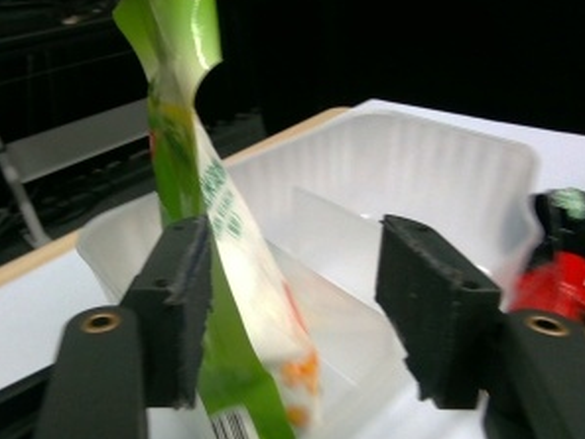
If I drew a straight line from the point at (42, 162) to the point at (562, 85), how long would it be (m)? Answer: 1.61
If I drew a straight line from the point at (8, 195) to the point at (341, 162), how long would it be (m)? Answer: 1.84
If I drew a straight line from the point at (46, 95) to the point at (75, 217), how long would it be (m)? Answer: 0.48
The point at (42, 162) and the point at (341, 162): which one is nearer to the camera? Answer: point at (341, 162)
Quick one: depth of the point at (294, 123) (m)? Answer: 1.60
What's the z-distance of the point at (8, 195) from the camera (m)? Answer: 1.69
